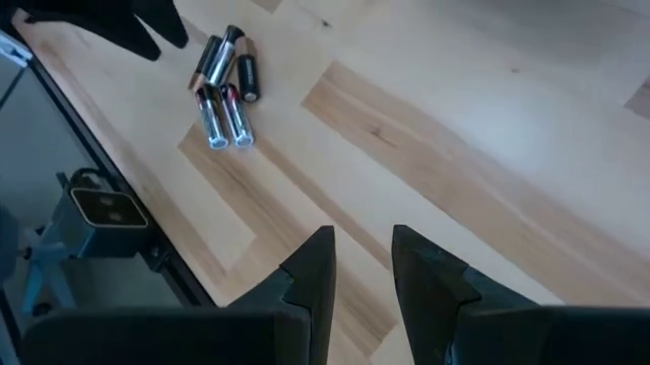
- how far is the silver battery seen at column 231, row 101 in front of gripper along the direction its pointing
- About 0.149 m.
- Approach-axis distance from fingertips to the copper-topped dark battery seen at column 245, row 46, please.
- About 0.171 m.
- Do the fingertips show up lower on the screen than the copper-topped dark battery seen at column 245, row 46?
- Yes.
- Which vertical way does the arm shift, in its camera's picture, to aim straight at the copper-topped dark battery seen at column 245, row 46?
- Up.
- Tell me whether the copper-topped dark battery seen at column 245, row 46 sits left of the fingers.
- Yes.
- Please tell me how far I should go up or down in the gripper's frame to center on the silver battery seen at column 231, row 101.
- Up: 0.029 m.
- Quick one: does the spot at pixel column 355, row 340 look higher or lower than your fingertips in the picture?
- Lower.
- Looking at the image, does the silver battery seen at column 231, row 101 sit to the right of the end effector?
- No.
